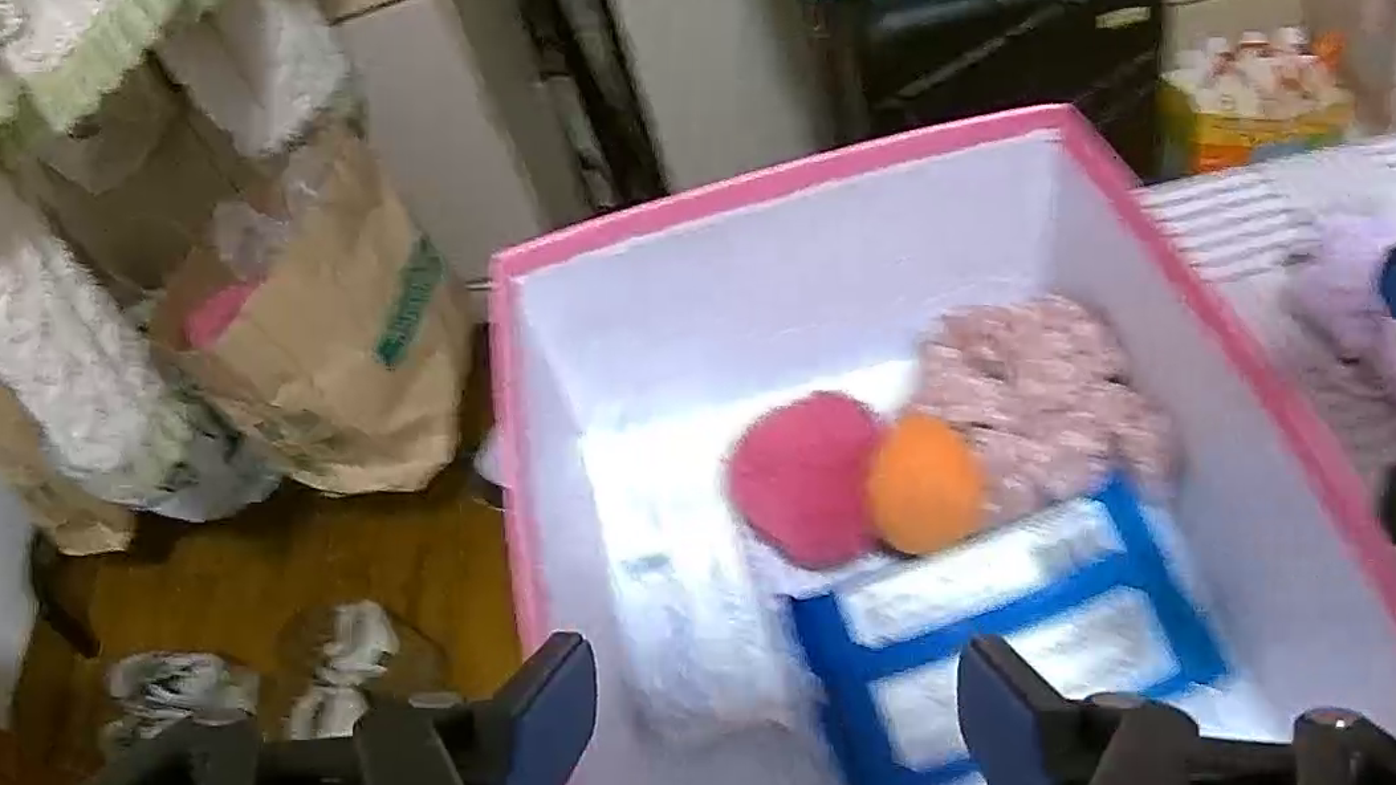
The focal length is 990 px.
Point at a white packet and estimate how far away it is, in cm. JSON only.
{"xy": [691, 614], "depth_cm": 32.4}
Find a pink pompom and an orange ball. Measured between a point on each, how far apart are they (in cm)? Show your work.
Pink pompom: at (804, 482), depth ≈ 33.4 cm
Orange ball: at (930, 488), depth ≈ 31.8 cm
Gap in the image plane ≈ 4.0 cm
Depth gap = 33.4 - 31.8 = 1.6 cm
Total distance = √(gap in the image plane² + depth gap²) = √(4.0² + 1.6²) = 4.3 cm
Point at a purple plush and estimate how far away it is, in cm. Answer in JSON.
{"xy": [1354, 296], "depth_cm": 35.5}
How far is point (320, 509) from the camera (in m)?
1.290
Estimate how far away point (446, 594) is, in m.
1.171
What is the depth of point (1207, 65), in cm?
120.6
